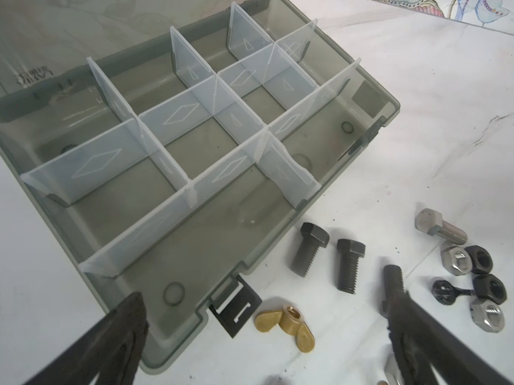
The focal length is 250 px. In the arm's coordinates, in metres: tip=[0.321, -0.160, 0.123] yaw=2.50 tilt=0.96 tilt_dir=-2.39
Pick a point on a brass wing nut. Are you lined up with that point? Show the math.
Brass wing nut: at (287, 316)
Spot straight below the gripper: (236, 305)
Offset right in the picture ≈ 0.043 m
Offset up in the picture ≈ -0.007 m
Picture right, in the arm's axes = (cos(yaw), sin(yaw)) = (cos(2.50), sin(2.50)) = (-0.801, 0.598)
Picture up, in the arm's axes = (-sin(yaw), cos(yaw)) = (-0.598, -0.801)
Move = offset right × picture right + offset up × picture up = 0.043 × (-0.801, 0.598) + (-0.007) × (-0.598, -0.801) = (-0.030, 0.031) m
Goal = tip + move = (0.321, -0.160) + (-0.030, 0.031) = (0.291, -0.129) m
Distance to move = √((-0.030)² + 0.031²) = 0.043 m
Lined up (within 0.02 m)? 0.043 ≥ 0.02, so no
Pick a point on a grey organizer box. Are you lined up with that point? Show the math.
Grey organizer box: at (160, 121)
Spot straight below the gripper: (236, 305)
Offset right in the picture ≈ -0.068 m
Offset up in the picture ≈ 0.123 m
Picture right, in the arm's axes = (cos(yaw), sin(yaw)) = (cos(2.50), sin(2.50)) = (-0.801, 0.598)
Picture up, in the arm's axes = (-sin(yaw), cos(yaw)) = (-0.598, -0.801)
Move = offset right × picture right + offset up × picture up = -0.068 × (-0.801, 0.598) + 0.123 × (-0.598, -0.801) = (-0.019, -0.139) m
Goal = tip + move = (0.321, -0.160) + (-0.019, -0.139) = (0.302, -0.299) m
Distance to move = √((-0.019)² + (-0.139)²) = 0.140 m
Lined up (within 0.02 m)? 0.140 ≥ 0.02, so no
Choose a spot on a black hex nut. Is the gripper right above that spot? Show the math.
Black hex nut: at (481, 257)
Spot straight below the gripper: (236, 305)
Offset right in the picture ≈ 0.259 m
Offset up in the picture ≈ 0.040 m
Picture right, in the arm's axes = (cos(yaw), sin(yaw)) = (cos(2.50), sin(2.50)) = (-0.801, 0.598)
Picture up, in the arm's axes = (-sin(yaw), cos(yaw)) = (-0.598, -0.801)
Move = offset right × picture right + offset up × picture up = 0.259 × (-0.801, 0.598) + 0.040 × (-0.598, -0.801) = (-0.231, 0.123) m
Goal = tip + move = (0.321, -0.160) + (-0.231, 0.123) = (0.090, -0.037) m
Distance to move = √((-0.231)² + 0.123²) = 0.262 m
Lined up (within 0.02 m)? 0.262 ≥ 0.02, so no
